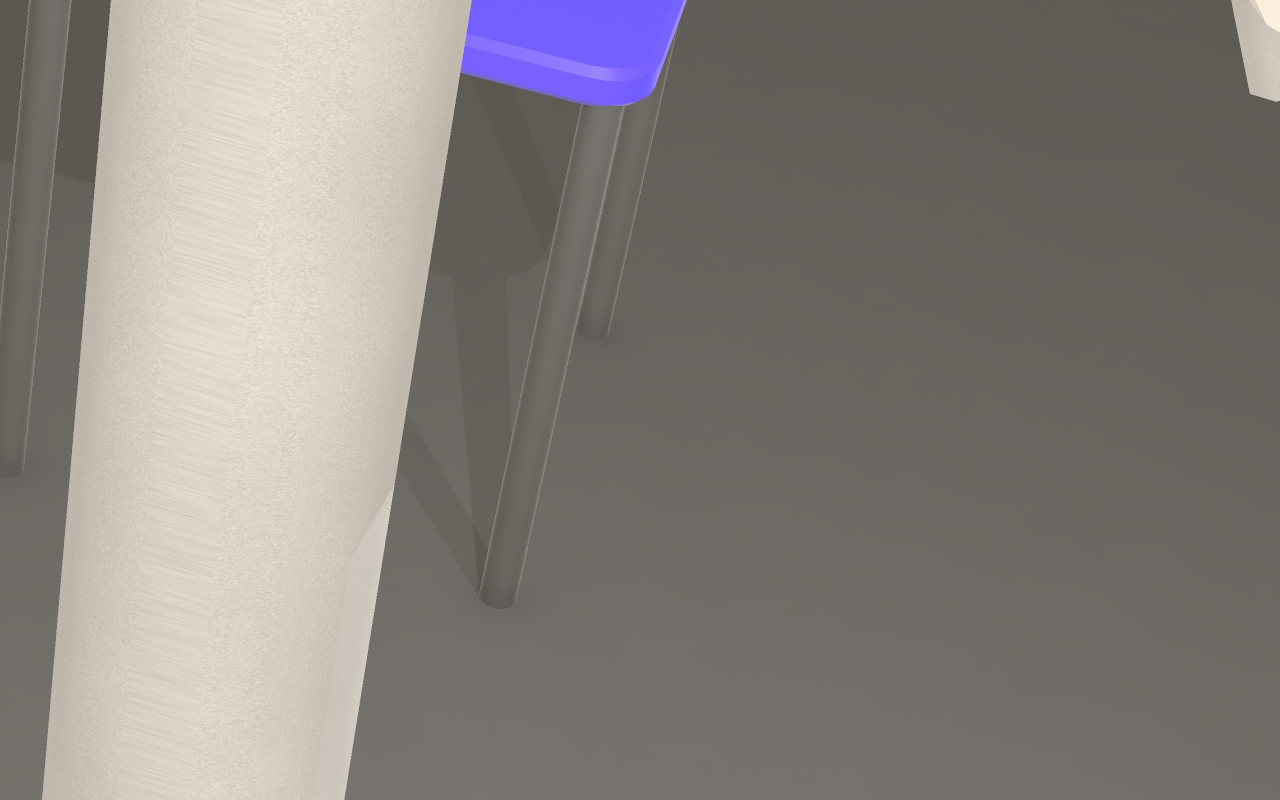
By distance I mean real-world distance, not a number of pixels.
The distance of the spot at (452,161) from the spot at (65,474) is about 0.60 m.
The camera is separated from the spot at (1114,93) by 3.21 m.
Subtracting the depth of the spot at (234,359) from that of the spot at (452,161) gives 2.19 m.
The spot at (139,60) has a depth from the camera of 0.64 m.
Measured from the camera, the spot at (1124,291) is 2.90 m away.
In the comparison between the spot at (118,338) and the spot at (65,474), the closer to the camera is the spot at (118,338).
